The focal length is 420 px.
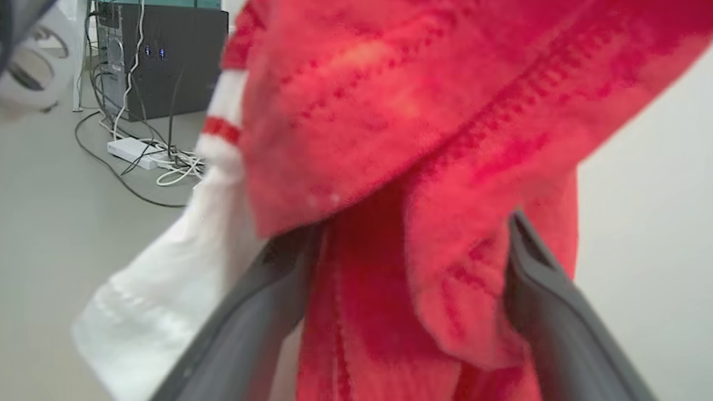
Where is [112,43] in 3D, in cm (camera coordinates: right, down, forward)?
(-97.3, -62.7, 174.9)

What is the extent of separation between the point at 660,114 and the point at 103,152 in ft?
5.402

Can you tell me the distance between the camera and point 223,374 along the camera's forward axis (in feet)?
0.221

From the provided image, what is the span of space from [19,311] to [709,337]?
1.169 m

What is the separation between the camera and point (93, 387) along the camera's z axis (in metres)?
0.711

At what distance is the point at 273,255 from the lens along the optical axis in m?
0.088

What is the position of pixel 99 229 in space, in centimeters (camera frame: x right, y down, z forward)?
(-63.8, 7.1, 111.3)

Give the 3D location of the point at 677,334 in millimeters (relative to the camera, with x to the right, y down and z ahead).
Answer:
(467, 198, 551)

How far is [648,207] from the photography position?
529 mm

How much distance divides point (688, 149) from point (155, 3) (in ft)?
6.216

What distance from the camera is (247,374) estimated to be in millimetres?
70

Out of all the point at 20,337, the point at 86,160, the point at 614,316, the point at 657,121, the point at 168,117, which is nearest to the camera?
the point at 657,121

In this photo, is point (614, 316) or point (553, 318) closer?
point (553, 318)

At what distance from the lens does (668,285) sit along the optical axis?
541 mm

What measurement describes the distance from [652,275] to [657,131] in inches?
8.19

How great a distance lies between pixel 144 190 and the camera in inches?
51.74

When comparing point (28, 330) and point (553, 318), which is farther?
point (28, 330)

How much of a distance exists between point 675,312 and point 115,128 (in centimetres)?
191.1

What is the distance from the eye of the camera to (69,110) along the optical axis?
1.886 metres

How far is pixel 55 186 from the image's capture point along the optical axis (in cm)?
128.4

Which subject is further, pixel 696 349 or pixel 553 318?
pixel 696 349

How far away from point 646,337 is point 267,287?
70.0cm

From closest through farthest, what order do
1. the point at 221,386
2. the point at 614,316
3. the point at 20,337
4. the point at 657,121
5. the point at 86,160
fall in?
1. the point at 221,386
2. the point at 657,121
3. the point at 614,316
4. the point at 20,337
5. the point at 86,160
